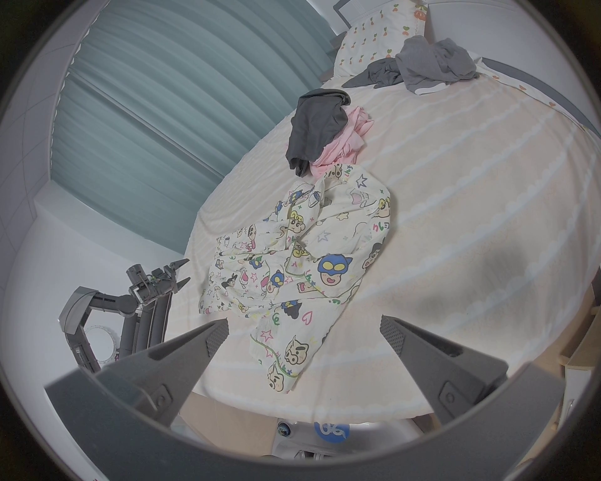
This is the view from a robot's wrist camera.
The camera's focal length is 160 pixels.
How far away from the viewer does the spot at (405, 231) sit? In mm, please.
Its depth is about 208 millimeters.
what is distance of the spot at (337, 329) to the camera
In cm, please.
Approximately 21.1 centimeters.
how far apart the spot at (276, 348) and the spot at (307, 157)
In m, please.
approx 0.396 meters
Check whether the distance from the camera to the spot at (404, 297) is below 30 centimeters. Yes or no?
Yes
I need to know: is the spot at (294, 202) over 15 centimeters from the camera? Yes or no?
Yes
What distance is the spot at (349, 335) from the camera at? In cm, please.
Its depth is about 19.8 centimeters.
